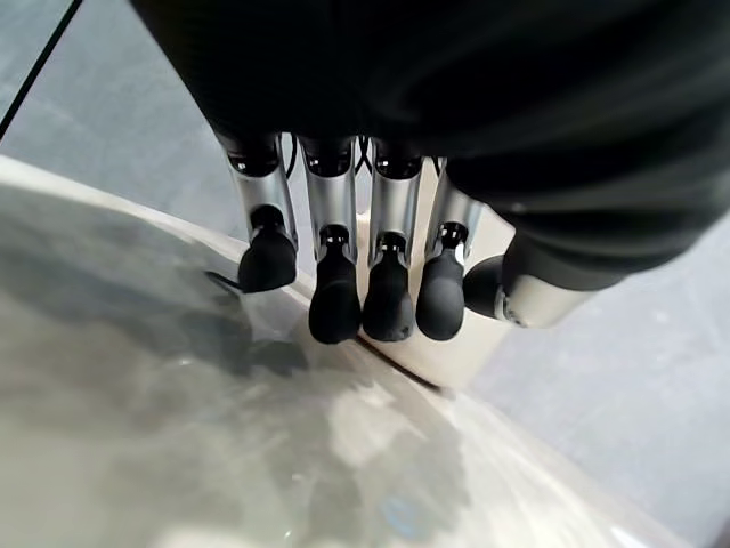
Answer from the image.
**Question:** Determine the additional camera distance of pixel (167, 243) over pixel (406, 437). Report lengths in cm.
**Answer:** 2.7

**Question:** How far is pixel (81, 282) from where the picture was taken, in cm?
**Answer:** 6.1

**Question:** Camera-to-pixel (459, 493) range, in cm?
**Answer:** 6.7

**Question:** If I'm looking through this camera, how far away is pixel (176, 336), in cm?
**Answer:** 6.1

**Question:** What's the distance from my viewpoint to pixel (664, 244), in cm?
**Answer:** 5.4

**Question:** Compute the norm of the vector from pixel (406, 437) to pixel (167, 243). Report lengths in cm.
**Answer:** 8.4

